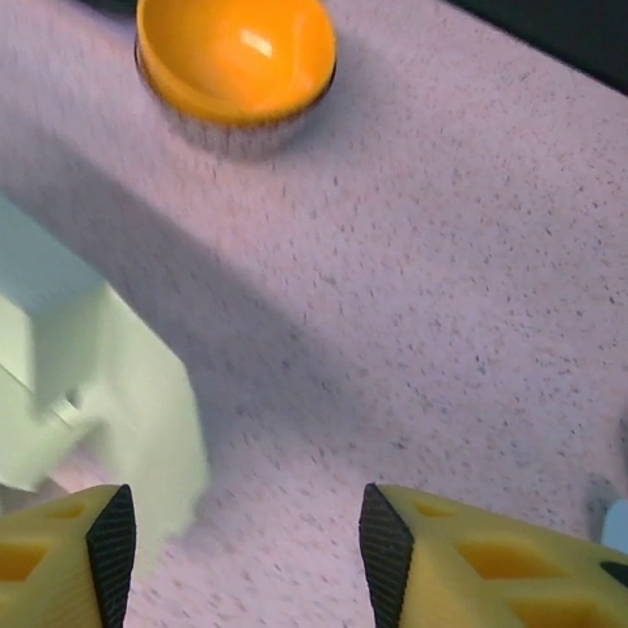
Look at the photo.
need to line up on the orange bowl seen at column 236, row 59, how much each way
Answer in a sentence.
Answer:
You point straight at the orange bowl seen at column 236, row 59 after moving 0.2in to the left and 3.0in up.
how far till the fingertips are even with the orange bowl seen at column 236, row 59
Answer in a sentence.
Answer:
To be level with the orange bowl seen at column 236, row 59, the gripper must still advance 10.9in.
